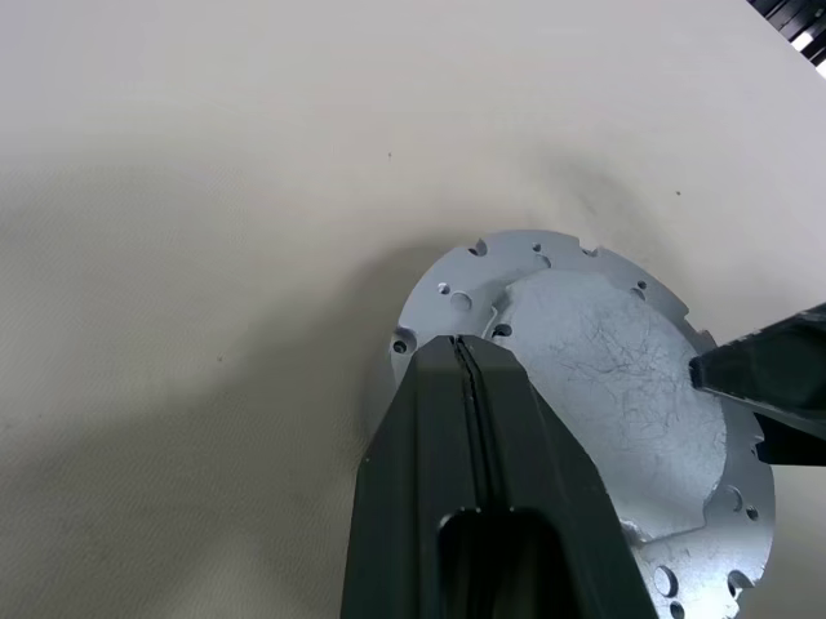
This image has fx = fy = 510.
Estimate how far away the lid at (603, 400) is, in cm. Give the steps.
Actual span ≈ 9.6 cm
Opposite edges: (442, 257), (770, 548)
Apparent span = √((770 − 442)² + (548 − 257)²) = 438 px
Distance = focal length × actual span ÷ apparent span = 510 × 9.6 ÷ 438 = 11.2 cm
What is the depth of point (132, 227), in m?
0.120
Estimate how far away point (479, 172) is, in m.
0.179
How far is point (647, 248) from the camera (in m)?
0.200
